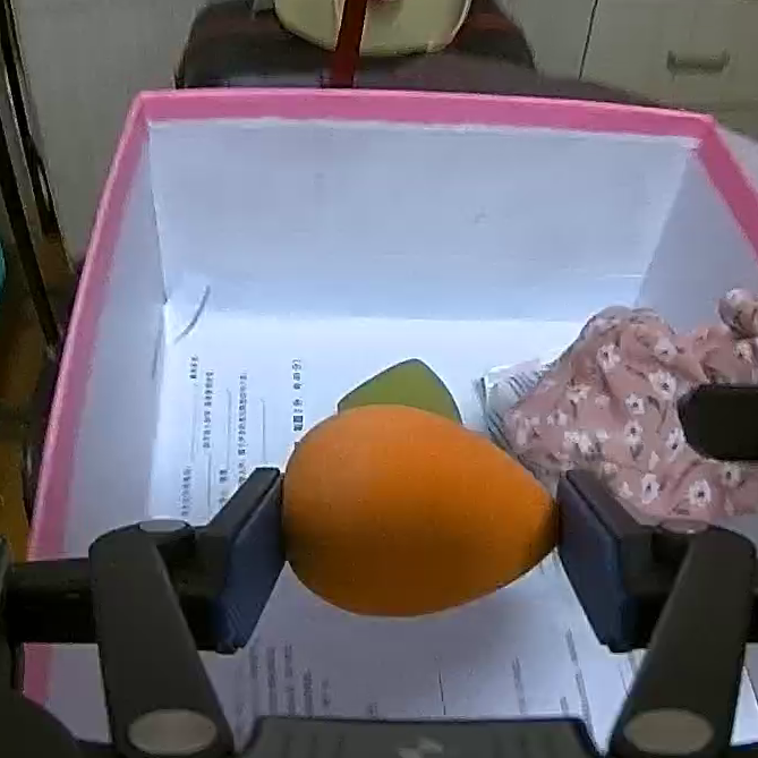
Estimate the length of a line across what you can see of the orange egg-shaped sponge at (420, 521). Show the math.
True span ≈ 3.6 cm
Opposite edges: (420, 409), (420, 613)
Span in pixels = 613 - 409 = 204 px
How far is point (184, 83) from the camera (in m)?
0.800
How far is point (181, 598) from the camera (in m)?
0.102
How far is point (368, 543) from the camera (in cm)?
13.5
